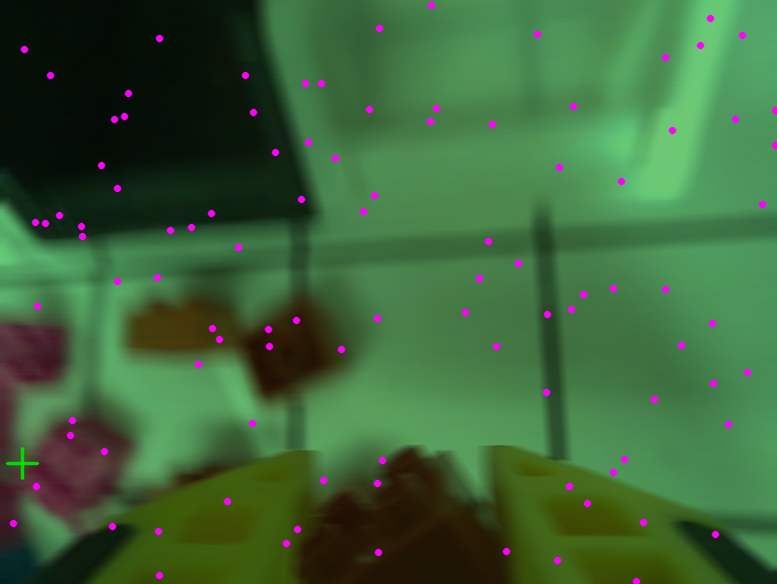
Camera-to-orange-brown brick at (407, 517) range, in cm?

Approximately 8 cm.

